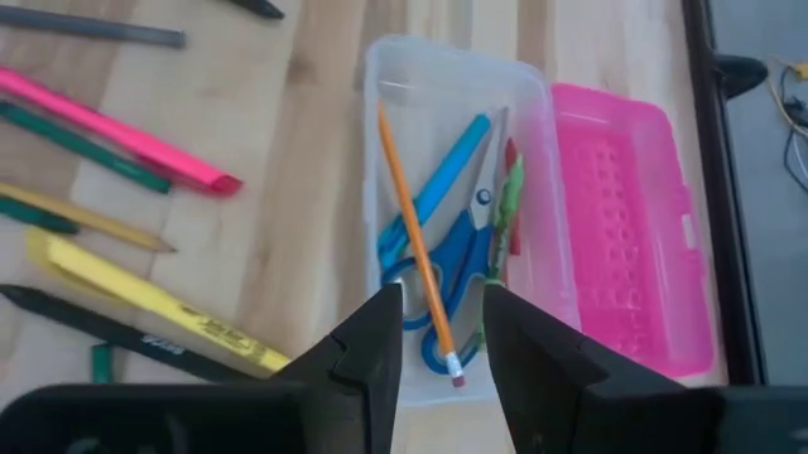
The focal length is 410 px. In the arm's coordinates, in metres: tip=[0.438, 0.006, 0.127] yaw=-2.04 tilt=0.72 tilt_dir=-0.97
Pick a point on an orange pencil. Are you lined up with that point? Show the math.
Orange pencil: at (410, 227)
Where the gripper would land if lowered vertically: (330, 319)
Error right in the image ≈ 0.041 m
Error up in the image ≈ 0.053 m
Image right, in the arm's axes = (cos(yaw), sin(yaw)) = (cos(-2.04), sin(-2.04)) = (-0.452, -0.892)
Image up, in the arm's axes = (-sin(yaw), cos(yaw)) = (0.892, -0.452)
Move = error right × image right + error up × image up = 0.041 × (-0.452, -0.892) + 0.053 × (0.892, -0.452) = (0.029, -0.061) m
Goal = tip + move = (0.438, 0.006) + (0.029, -0.061) = (0.467, -0.055) m
Distance to move = √(0.029² + (-0.061)²) = 0.068 m
Lined up (within 0.02 m)? 0.068 ≥ 0.02, so no
